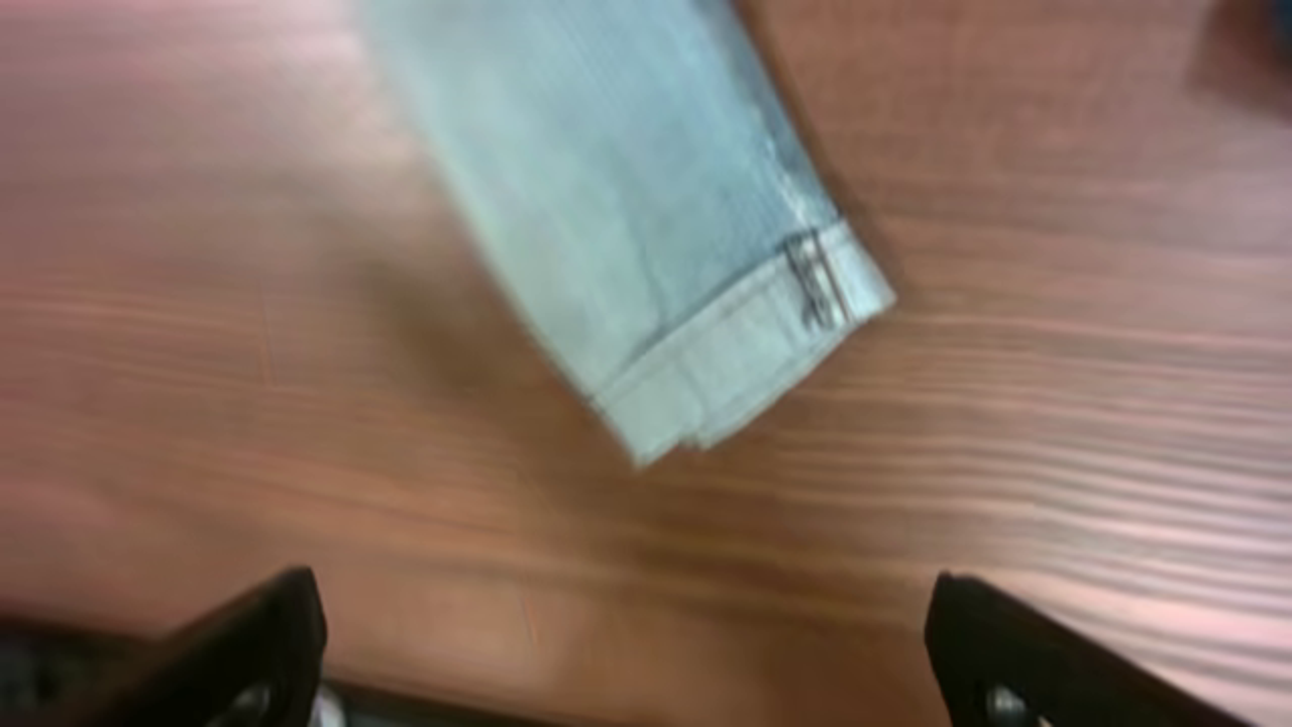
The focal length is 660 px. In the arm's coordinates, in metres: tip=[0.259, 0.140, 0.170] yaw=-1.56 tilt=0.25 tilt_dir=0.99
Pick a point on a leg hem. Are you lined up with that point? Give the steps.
Leg hem: at (727, 374)
Where the gripper would land: (737, 321)
Error right in the image ~ -0.003 m
Error up in the image ~ -0.023 m
Image right, in the arm's axes = (cos(yaw), sin(yaw)) = (cos(-1.56), sin(-1.56)) = (0.011, -1.000)
Image up, in the arm's axes = (-sin(yaw), cos(yaw)) = (1.000, 0.011)
Move = error right * image right + error up * image up = -0.003 * (0.011, -1.000) + (-0.023) * (1.000, 0.011) = (-0.023, 0.003) m
New position = tip + move = (0.259, 0.140) + (-0.023, 0.003) = (0.236, 0.143) m
Distance to move = sqrt((-0.023)**2 + 0.003**2) = 0.023 m
Lined up (within 0.02 m)? 0.023 >= 0.02, so no
